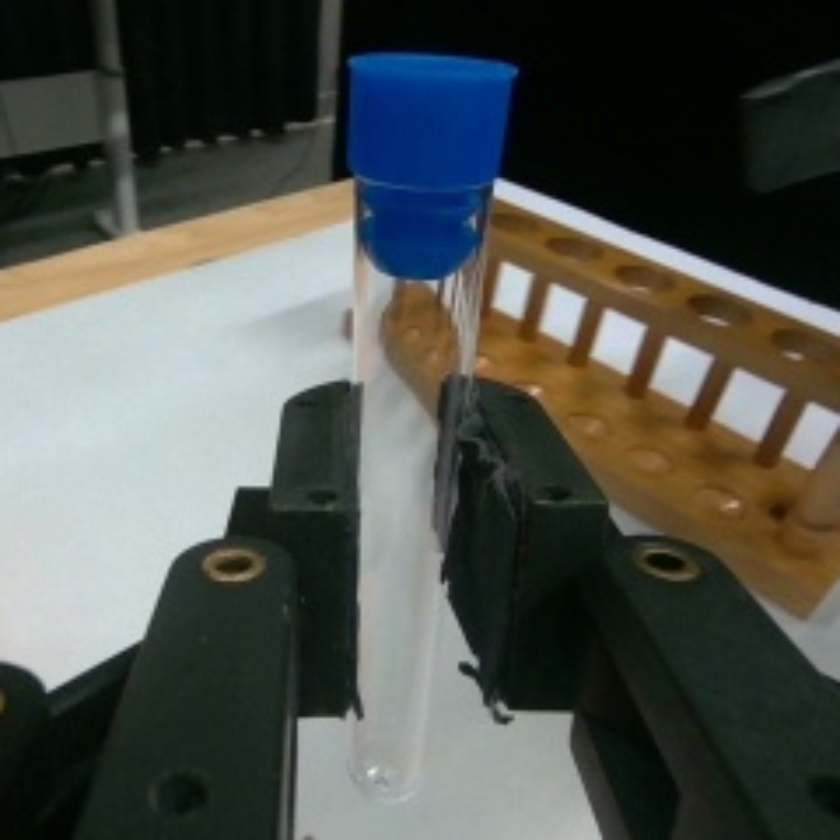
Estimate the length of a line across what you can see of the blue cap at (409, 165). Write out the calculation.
Real size: about 1.3 cm
Endpoints: (350, 163), (500, 170)
Apparent size = sqrt((500 - 350)^2 + (170 - 163)^2) = 150 px
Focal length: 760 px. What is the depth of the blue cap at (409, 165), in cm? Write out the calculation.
Depth = focal length * real size / apparent size = 760 * 1.3 / 150 = 6.6 cm
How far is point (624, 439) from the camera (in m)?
0.319
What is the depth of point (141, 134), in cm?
220.8
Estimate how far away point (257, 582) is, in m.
0.068
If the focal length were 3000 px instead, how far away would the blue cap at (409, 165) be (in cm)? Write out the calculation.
Depth = focal length * real size / apparent size = 3000 * 1.3 / 150 = 26.0 cm
